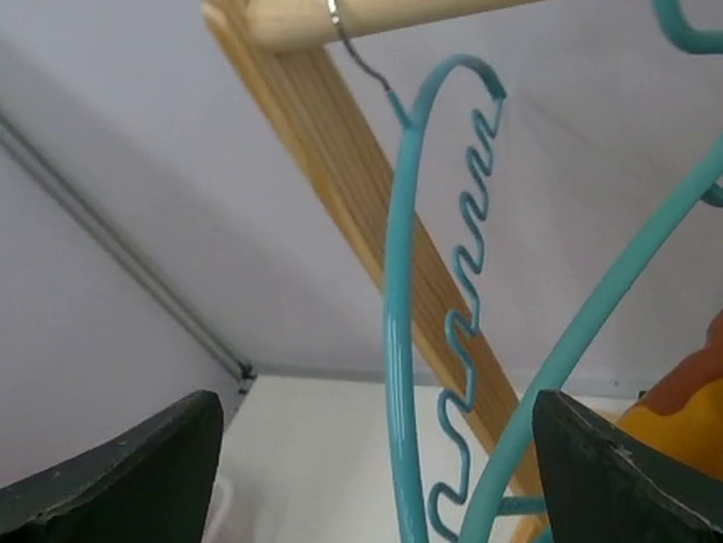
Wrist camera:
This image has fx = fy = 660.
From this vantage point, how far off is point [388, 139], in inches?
24 inches
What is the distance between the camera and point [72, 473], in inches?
4 inches
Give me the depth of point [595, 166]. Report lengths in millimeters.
541 millimeters
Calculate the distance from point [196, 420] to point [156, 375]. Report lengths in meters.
0.93 meters
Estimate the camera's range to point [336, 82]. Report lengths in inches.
14 inches
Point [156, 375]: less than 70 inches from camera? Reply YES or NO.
YES
